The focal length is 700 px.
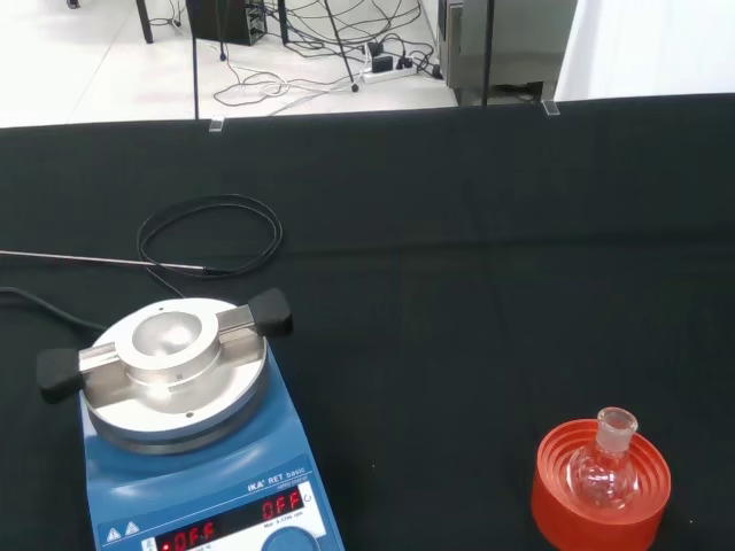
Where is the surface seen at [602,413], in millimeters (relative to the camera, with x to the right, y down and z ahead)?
(164, 97, 499)

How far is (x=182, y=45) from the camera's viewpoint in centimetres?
296.9

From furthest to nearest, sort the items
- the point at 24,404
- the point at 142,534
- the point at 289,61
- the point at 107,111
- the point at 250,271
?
1. the point at 289,61
2. the point at 107,111
3. the point at 250,271
4. the point at 24,404
5. the point at 142,534

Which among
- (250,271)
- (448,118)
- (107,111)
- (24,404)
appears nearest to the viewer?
(24,404)

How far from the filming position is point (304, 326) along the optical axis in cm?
70.9

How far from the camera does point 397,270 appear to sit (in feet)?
2.540

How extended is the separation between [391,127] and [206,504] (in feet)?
2.188

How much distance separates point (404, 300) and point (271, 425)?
244 millimetres

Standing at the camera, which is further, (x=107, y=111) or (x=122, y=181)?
(x=107, y=111)

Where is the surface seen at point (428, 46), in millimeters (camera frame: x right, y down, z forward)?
(244, -971, 2966)

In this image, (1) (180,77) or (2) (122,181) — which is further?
(1) (180,77)

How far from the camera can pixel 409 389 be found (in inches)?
25.33

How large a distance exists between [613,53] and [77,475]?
164.5 centimetres

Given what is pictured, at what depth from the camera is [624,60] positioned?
1.735 m

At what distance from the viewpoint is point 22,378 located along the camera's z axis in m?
0.662

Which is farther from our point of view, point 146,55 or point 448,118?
point 146,55

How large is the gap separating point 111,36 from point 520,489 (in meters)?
3.031

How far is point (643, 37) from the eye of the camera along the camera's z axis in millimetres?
1637

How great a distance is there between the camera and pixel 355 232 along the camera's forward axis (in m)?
0.829

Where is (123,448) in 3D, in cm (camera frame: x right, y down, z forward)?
(-18.0, 12.5, 51.4)

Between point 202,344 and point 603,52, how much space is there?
5.326 ft

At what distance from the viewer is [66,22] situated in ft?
10.424

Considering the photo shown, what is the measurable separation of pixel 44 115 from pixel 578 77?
5.957 feet
